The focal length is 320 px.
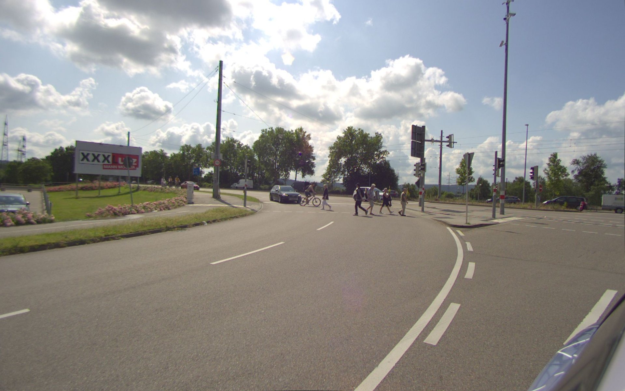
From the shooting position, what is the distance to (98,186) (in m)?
53.4

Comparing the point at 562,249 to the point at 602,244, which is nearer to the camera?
the point at 562,249

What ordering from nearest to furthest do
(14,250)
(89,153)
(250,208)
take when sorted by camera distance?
(14,250), (250,208), (89,153)

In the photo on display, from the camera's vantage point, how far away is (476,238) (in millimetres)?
10106

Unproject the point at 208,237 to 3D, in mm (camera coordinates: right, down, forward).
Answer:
(-2974, 1318, 9661)

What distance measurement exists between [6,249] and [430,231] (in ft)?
39.2

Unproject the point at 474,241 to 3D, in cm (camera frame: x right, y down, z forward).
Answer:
(493, 141, 958)

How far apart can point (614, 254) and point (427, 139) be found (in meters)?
18.8

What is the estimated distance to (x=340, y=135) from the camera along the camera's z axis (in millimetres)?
74090

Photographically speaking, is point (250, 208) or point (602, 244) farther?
point (250, 208)

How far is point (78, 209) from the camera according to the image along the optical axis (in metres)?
24.1

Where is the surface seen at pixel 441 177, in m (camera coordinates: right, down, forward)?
(23.98, -2.50, 58.00)

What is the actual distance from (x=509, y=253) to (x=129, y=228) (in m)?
10.8

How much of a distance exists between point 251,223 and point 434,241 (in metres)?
7.17

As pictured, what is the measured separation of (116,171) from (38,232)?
4210 centimetres

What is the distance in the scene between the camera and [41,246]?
801 cm

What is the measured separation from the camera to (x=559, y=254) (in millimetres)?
7847

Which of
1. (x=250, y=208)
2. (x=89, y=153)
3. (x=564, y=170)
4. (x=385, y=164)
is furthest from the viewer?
(x=385, y=164)

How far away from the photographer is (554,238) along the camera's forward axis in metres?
10.5

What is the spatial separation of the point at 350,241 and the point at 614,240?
27.7 ft

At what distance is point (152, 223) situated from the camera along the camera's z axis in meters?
11.2

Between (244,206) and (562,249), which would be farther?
(244,206)

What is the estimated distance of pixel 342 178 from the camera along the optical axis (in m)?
71.8
